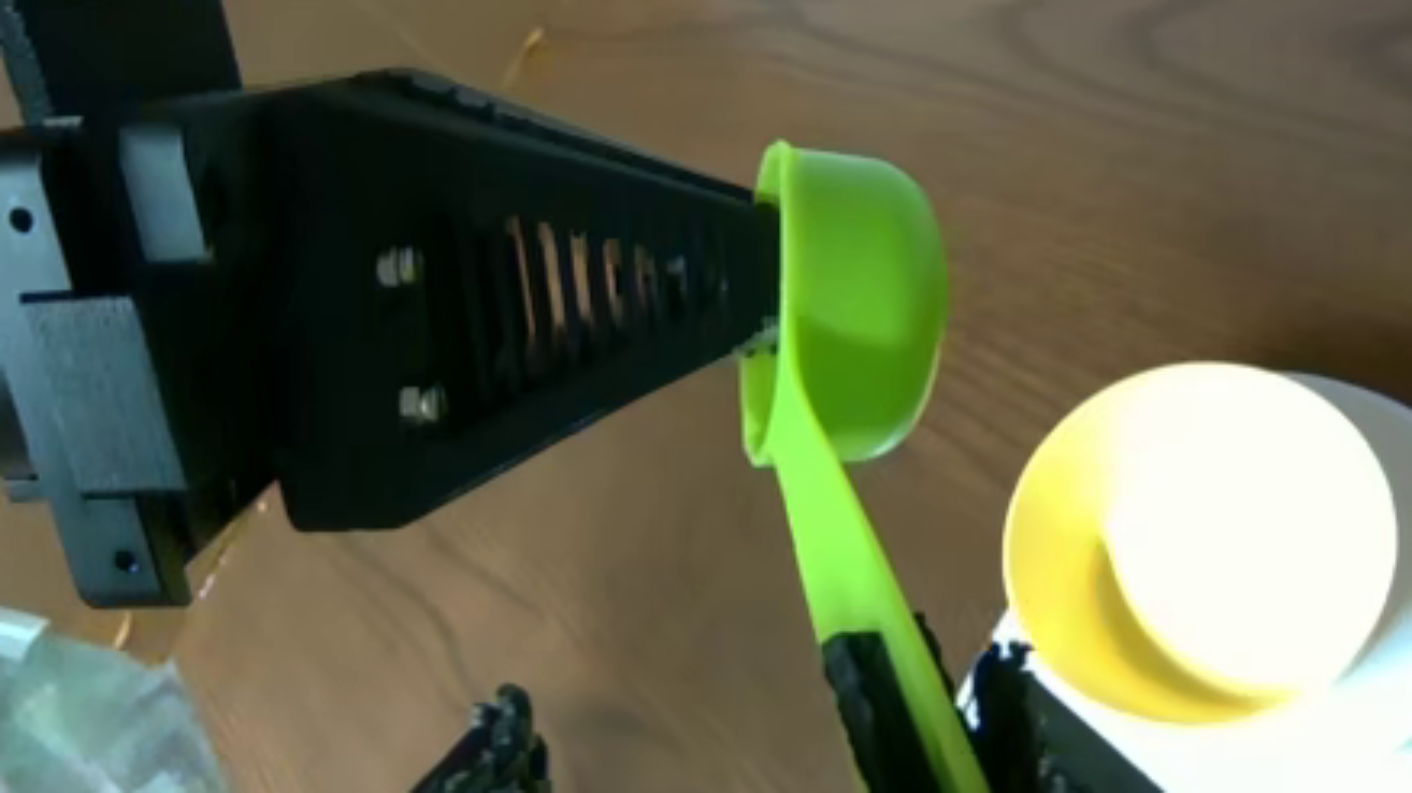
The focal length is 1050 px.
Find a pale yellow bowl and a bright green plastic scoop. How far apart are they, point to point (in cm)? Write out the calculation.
Pale yellow bowl: pixel (1204, 501), depth ≈ 36.6 cm
Bright green plastic scoop: pixel (846, 378), depth ≈ 14.5 cm
Difference in the image plane ≈ 15.6 cm
Depth difference = 36.6 - 14.5 = 22.1 cm
Straight-line distance = sqrt(difference in the image plane^2 + depth difference^2) = sqrt(15.6^2 + 22.1^2) = 27.1 cm
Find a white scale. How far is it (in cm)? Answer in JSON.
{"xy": [1320, 781], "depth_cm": 32.6}
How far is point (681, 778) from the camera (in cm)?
51.7
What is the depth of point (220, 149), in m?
0.131
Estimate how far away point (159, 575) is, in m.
0.137
